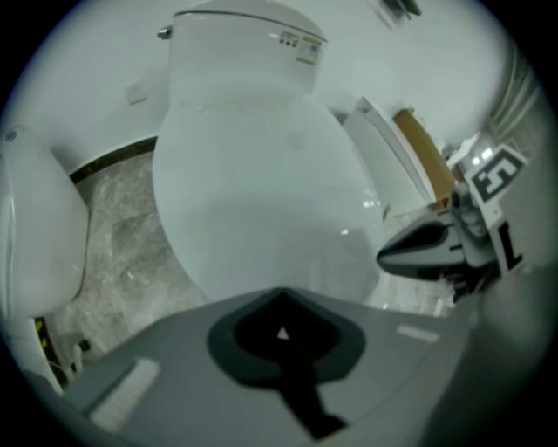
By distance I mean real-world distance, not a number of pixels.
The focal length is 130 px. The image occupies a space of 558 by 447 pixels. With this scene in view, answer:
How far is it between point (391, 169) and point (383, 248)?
2.086 ft

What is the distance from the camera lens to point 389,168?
1.705 ft

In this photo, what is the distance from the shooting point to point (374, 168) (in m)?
0.593

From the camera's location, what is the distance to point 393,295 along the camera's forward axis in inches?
30.48

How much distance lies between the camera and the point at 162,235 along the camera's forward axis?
1.428ft

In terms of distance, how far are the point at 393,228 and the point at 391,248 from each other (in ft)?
3.966

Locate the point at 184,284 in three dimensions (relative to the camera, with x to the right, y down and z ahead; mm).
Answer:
(-372, 230, 415)

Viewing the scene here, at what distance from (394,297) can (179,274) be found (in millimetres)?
1405

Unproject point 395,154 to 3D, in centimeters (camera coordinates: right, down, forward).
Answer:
(54.3, -33.5, 45.9)

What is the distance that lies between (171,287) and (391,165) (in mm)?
1112

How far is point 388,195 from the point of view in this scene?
58.7 centimetres

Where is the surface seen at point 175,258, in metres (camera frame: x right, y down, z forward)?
(-0.416, 0.136, 0.430)

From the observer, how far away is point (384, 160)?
524 millimetres

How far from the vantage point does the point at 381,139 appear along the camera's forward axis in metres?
0.488

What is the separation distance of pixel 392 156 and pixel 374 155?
102mm

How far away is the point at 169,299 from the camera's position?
14.73 inches

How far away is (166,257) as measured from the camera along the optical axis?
41.9cm
